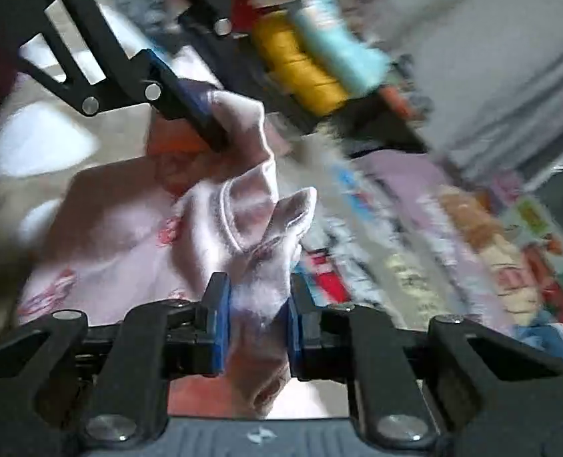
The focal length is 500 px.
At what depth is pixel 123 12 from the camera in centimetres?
56.7

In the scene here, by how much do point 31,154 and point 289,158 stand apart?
573 mm

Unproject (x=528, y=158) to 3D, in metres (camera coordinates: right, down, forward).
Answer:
(1.038, -0.268, 1.887)

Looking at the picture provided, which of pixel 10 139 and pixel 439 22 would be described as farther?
pixel 439 22

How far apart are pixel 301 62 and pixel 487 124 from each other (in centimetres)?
145.7

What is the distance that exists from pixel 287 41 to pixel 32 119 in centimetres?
47.5

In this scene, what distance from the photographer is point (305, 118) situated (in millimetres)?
760

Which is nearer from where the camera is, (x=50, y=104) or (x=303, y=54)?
(x=50, y=104)

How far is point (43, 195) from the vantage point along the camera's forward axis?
29.5 cm

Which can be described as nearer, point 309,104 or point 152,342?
point 152,342

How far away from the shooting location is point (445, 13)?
224.9 cm

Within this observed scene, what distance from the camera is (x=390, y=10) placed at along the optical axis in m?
2.198

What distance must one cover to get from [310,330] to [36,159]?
0.277 metres

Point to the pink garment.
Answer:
(129, 223)

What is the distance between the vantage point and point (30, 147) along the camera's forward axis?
12.08 inches

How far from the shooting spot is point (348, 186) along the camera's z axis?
1.116 m

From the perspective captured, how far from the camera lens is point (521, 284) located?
1.461m

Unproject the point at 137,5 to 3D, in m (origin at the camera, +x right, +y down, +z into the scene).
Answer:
(-0.183, -0.282, 0.569)
